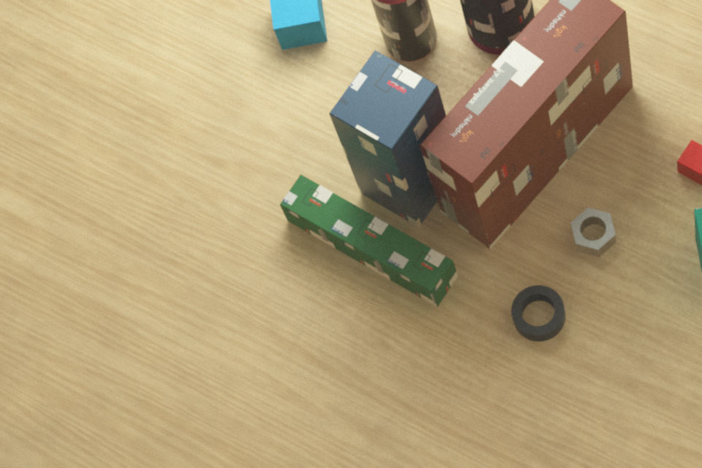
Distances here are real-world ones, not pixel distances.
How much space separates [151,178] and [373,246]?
25.7cm

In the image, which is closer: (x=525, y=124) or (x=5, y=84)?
(x=525, y=124)

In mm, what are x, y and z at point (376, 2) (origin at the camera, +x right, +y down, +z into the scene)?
(25, -220, 2161)

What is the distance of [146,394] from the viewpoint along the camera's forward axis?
2.185 meters

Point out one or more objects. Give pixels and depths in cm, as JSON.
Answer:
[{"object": "box", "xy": [369, 240], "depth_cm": 215.9}, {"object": "nut", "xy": [590, 219], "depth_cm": 216.6}]

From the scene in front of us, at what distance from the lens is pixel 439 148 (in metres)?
2.051

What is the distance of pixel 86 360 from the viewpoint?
2208mm

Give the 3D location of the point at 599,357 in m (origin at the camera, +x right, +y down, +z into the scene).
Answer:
(0.233, 0.116, 2.128)

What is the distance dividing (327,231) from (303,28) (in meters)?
0.224

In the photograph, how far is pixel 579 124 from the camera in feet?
7.105

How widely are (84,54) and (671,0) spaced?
60.0 cm

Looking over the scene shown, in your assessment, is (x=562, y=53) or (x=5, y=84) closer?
(x=562, y=53)

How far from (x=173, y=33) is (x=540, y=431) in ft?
1.873

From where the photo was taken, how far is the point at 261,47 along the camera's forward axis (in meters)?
2.303

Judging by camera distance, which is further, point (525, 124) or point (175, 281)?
point (175, 281)

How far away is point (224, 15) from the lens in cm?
232.3

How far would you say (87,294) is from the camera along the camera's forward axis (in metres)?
2.234

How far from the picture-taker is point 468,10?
2191 millimetres
